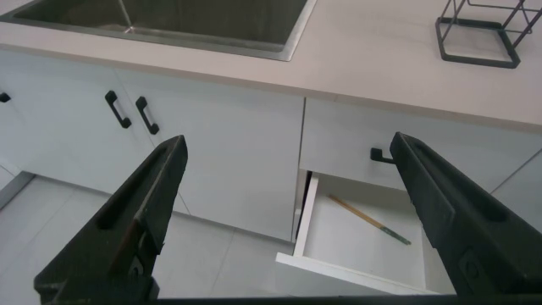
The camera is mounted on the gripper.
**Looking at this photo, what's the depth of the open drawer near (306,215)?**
about 575 millimeters

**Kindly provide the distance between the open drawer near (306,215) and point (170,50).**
about 407 millimeters

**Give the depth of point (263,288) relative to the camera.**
about 855 millimeters

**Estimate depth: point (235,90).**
about 452 millimeters

